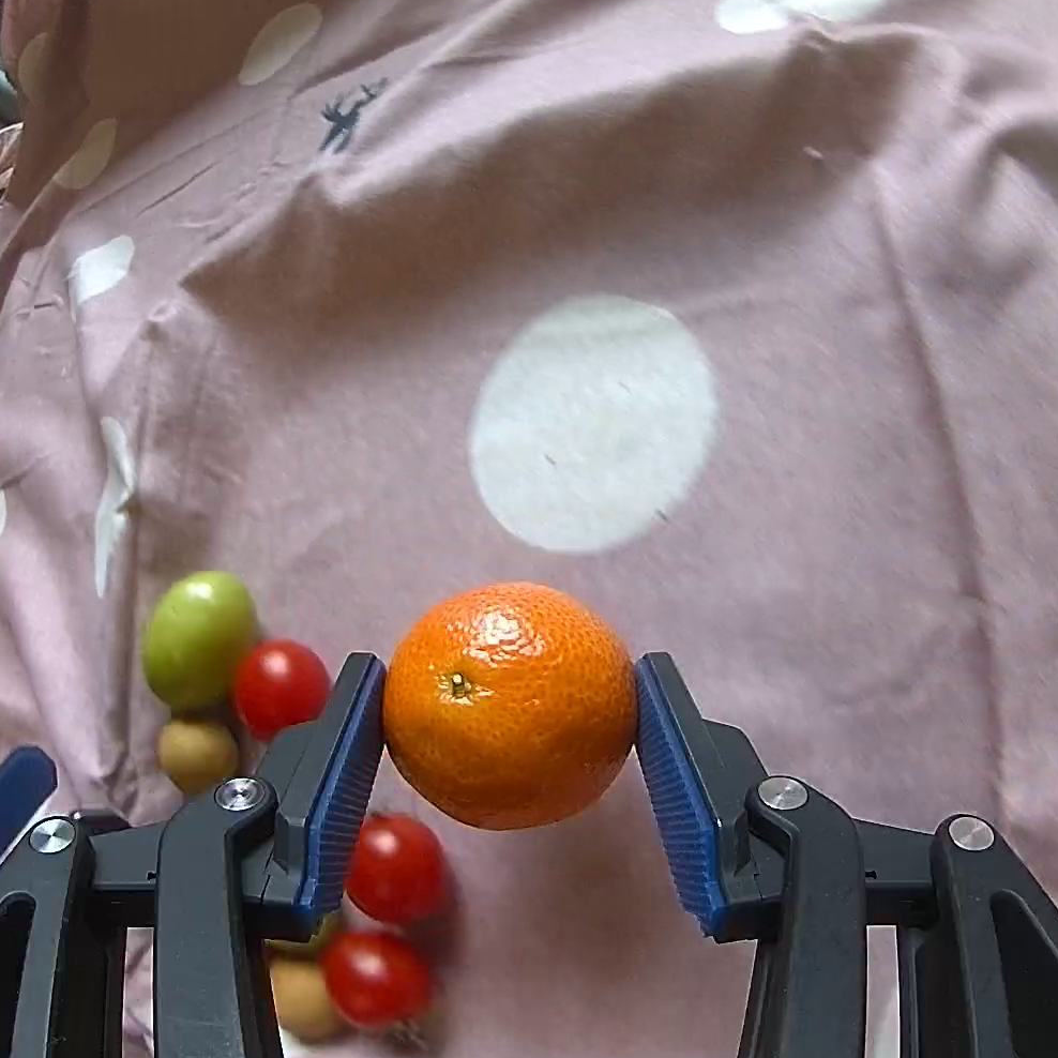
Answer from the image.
What is the distance between the camera and the pink cloth at <730, 208>? No need to be exact.
Answer: Around 16 centimetres.
Say the depth of the orange. No need to be exact.
Answer: Around 10 centimetres.
What width must the gripper clear to close on the orange? No need to be exact.
Answer: Around 4 centimetres.
